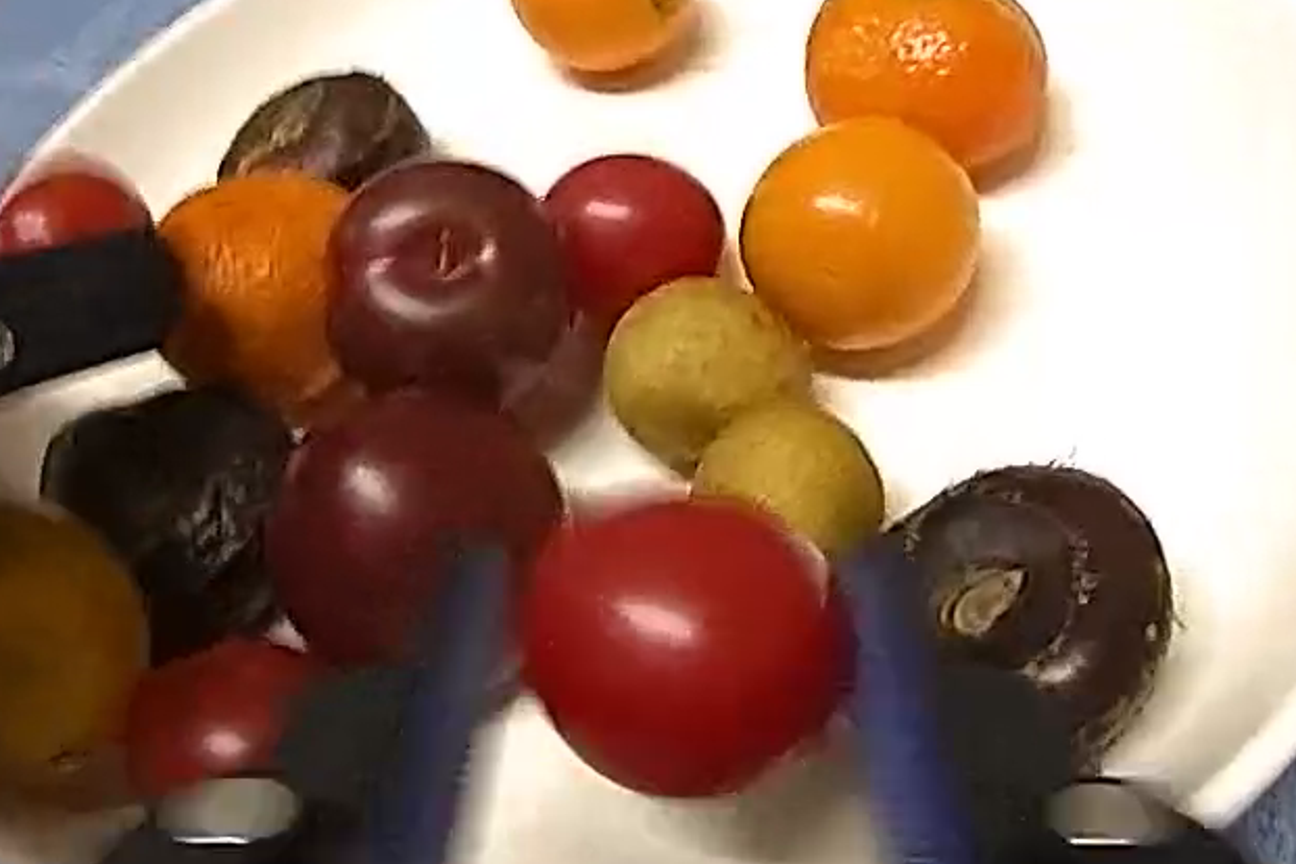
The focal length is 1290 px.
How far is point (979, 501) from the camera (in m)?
0.153
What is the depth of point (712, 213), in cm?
20.6
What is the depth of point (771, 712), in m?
0.101
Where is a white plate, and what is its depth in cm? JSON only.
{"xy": [1219, 280], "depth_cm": 19.2}
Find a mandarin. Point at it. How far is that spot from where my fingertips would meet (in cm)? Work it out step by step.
Where the fingertips would meet: pixel (688, 599), depth: about 12.9 cm
Mandarin: pixel (931, 44), depth: about 21.2 cm
Forward = object depth - fingertip depth = 21.2 - 12.9 = 8.3 cm
Right of the fingertips: about 4.2 cm
Down from the fingertips: about -7.0 cm
Distance = sqrt(forward^2 + right^2 + down^2) = sqrt(8.3^2 + 4.2^2 + (-7.0)^2) = 11.6 cm
